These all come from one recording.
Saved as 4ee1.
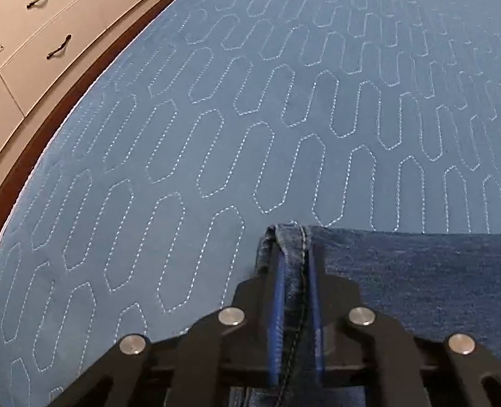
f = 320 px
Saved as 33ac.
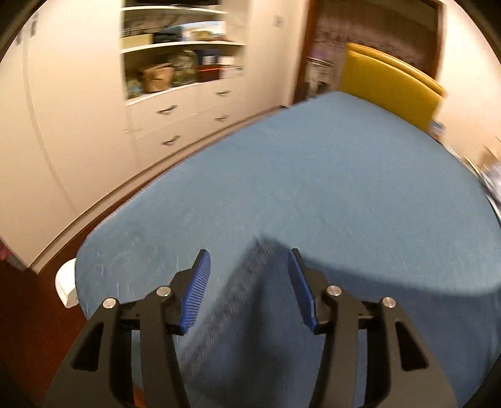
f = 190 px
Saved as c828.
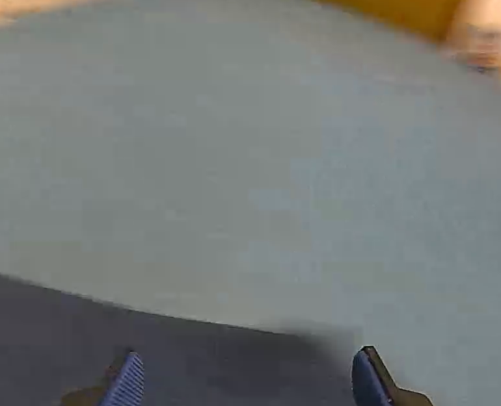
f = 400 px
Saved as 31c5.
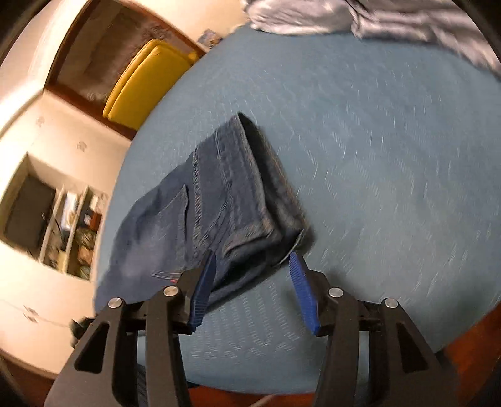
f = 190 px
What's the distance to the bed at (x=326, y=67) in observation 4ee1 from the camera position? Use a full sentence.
The camera is separated from the bed at (x=326, y=67) in observation 4ee1 by 247 mm.
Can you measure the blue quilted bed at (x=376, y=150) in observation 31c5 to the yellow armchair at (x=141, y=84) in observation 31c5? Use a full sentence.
Taking depth into account, the blue quilted bed at (x=376, y=150) in observation 31c5 and the yellow armchair at (x=141, y=84) in observation 31c5 are 1766 mm apart.
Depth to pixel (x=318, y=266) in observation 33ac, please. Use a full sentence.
The z-distance from the camera to pixel (x=318, y=266) in observation 33ac is 204 mm.
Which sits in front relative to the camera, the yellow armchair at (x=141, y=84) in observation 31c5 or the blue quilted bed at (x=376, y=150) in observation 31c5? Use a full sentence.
In the depth comparison of the yellow armchair at (x=141, y=84) in observation 31c5 and the blue quilted bed at (x=376, y=150) in observation 31c5, the closer one is the blue quilted bed.
